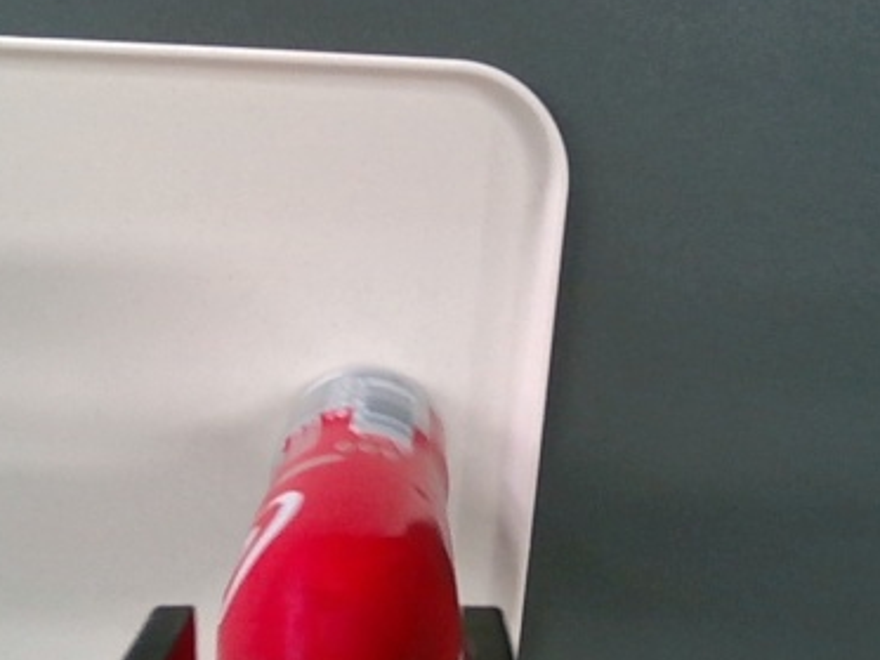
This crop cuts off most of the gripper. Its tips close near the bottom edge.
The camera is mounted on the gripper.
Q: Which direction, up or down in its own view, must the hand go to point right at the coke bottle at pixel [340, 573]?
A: Up
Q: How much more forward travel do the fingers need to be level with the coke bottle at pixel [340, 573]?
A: About 0.009 m
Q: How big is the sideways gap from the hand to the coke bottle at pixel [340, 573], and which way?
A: Right 0.004 m
